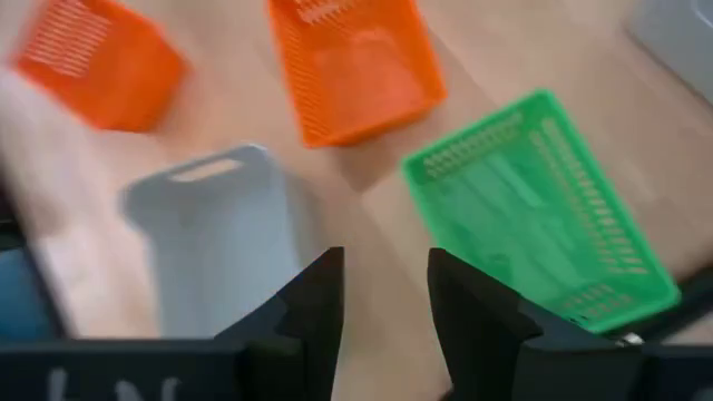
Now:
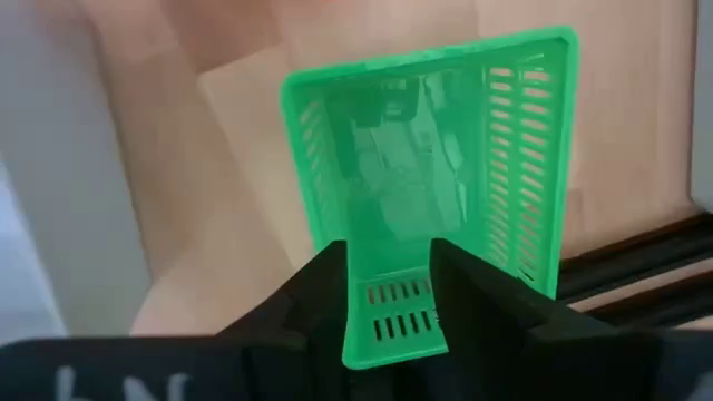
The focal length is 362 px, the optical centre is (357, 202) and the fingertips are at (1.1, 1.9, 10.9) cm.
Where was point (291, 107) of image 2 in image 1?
[413, 182]
